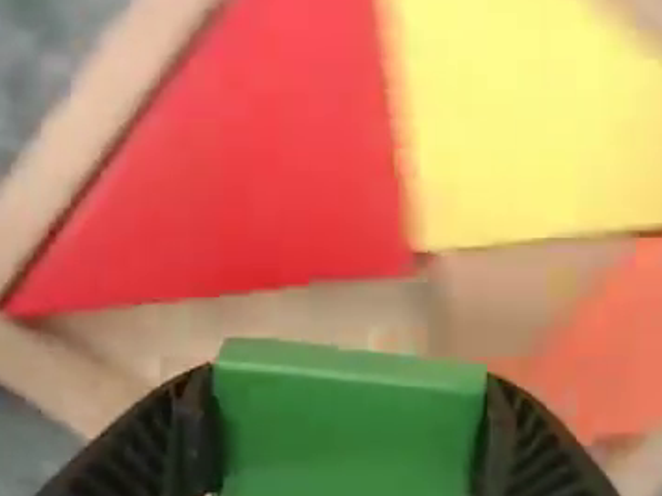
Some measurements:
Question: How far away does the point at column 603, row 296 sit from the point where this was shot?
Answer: 14.9 centimeters

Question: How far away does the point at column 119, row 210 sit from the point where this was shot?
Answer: 14.6 centimeters

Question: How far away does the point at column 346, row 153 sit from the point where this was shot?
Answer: 14.3 centimeters

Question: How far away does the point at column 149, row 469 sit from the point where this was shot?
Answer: 10.4 centimeters

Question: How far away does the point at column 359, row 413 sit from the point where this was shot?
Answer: 11.8 centimeters

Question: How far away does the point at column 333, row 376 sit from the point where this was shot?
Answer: 11.7 centimeters

